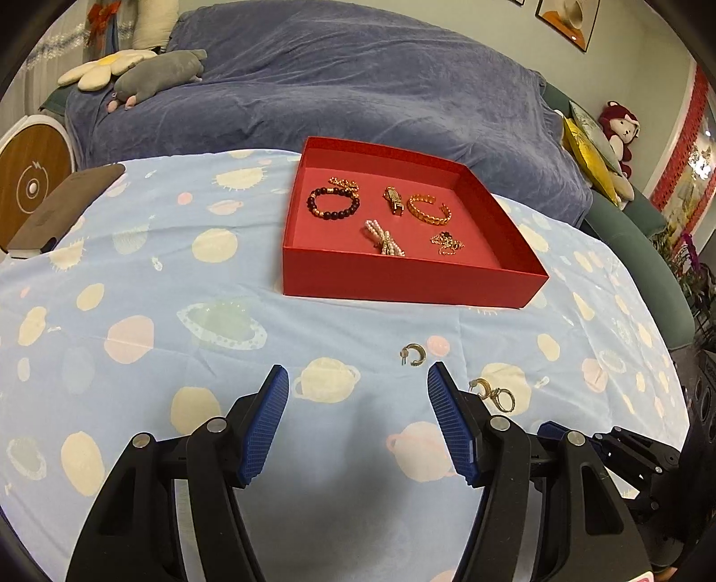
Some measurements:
the spot at (x=256, y=172) camera distance:
0.32 m
the spot at (x=264, y=372) camera depth:
0.17 m
farther item, the spot at (x=410, y=494) vs the spot at (x=182, y=231):
The spot at (x=182, y=231)
the spot at (x=194, y=354) depth (from camera):
0.16 m
sensor-to-spot at (x=308, y=488) distance:
0.13 m
range to the spot at (x=247, y=246):
0.23 m
the spot at (x=264, y=372) ↔ the spot at (x=194, y=354) distance:
0.05 m
